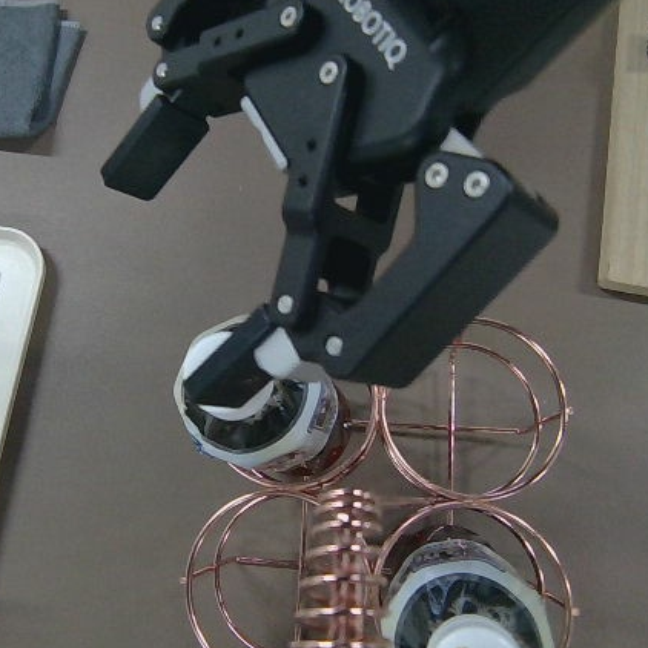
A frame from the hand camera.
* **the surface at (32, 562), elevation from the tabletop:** 0.00 m.
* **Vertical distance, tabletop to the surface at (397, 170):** 0.31 m.
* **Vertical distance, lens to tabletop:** 0.47 m.
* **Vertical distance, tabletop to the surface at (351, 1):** 0.32 m.
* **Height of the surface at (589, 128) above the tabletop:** 0.00 m.
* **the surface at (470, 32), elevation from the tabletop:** 0.33 m.
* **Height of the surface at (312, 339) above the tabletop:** 0.29 m.
